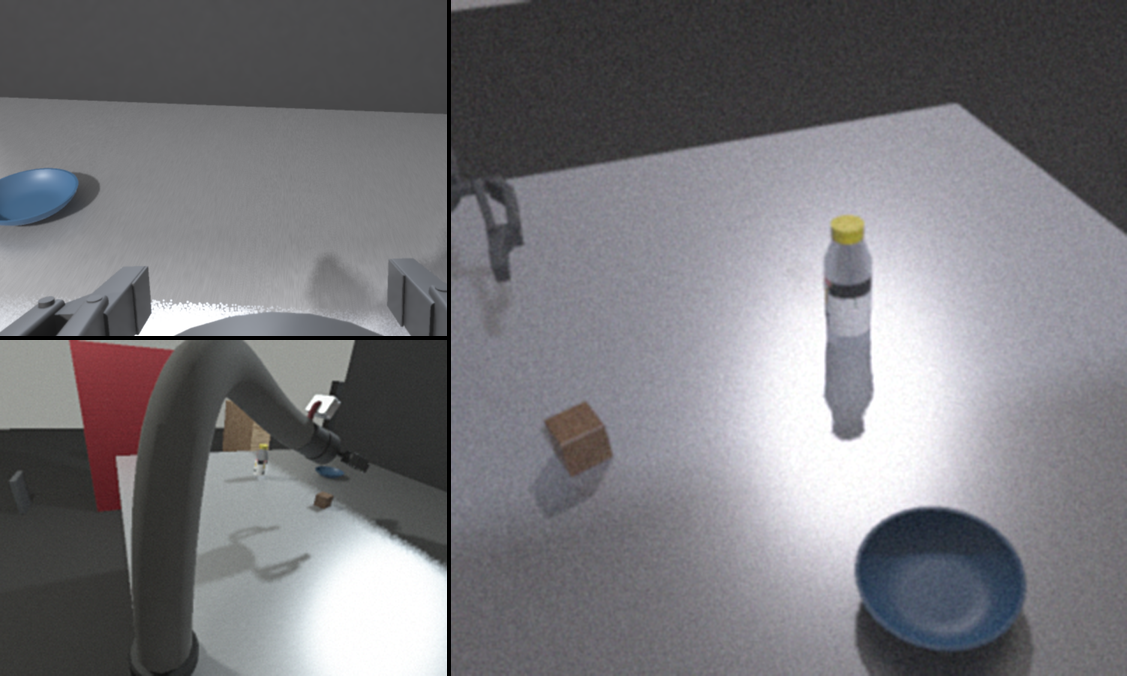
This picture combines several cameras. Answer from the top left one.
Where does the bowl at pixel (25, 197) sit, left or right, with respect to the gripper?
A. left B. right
A.
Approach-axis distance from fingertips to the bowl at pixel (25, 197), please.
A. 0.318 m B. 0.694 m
A.
